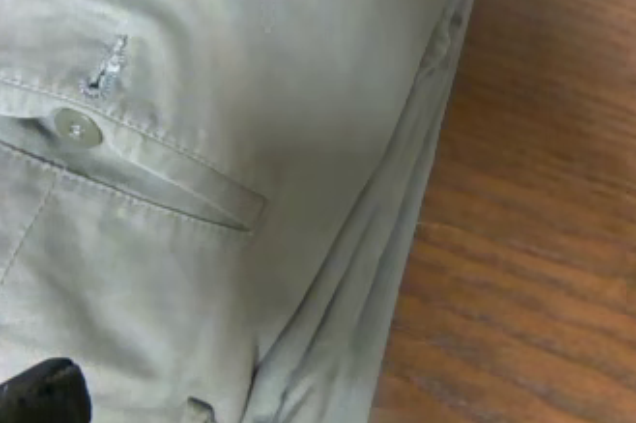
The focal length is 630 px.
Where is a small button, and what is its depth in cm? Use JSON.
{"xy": [76, 128], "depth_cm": 19.3}
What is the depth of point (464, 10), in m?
0.237
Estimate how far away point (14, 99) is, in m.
0.192
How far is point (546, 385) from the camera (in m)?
0.215
